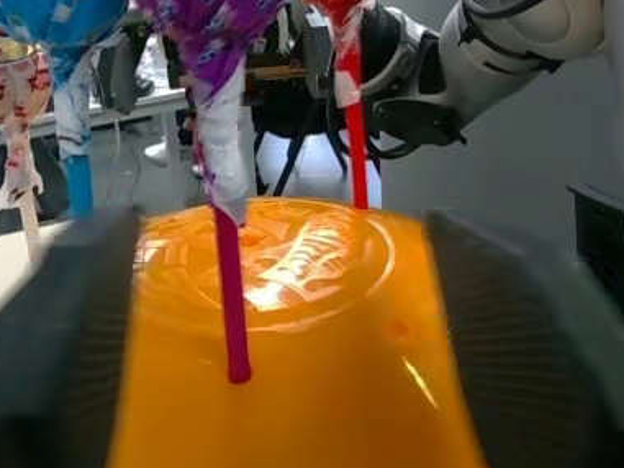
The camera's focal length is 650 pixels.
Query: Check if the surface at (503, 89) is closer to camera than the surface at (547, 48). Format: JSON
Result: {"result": false}
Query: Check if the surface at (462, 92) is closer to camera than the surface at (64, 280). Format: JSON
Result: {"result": false}
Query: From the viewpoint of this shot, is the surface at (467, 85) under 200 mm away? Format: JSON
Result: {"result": false}
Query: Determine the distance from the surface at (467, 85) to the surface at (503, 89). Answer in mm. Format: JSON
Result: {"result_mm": 22}
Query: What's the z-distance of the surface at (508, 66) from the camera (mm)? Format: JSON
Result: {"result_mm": 397}
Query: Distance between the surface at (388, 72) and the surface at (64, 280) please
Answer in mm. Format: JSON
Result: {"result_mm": 386}
